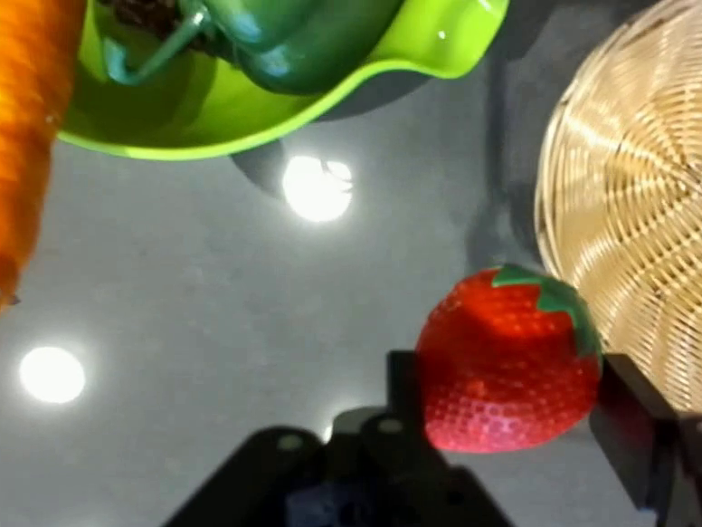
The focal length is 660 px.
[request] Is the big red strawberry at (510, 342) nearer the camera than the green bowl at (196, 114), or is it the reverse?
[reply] The big red strawberry.
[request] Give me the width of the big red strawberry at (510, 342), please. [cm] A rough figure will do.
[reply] 4 centimeters.
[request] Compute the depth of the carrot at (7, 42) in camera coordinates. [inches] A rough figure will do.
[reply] 7 inches.
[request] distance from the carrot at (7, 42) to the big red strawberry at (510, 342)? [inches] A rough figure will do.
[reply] 6 inches.
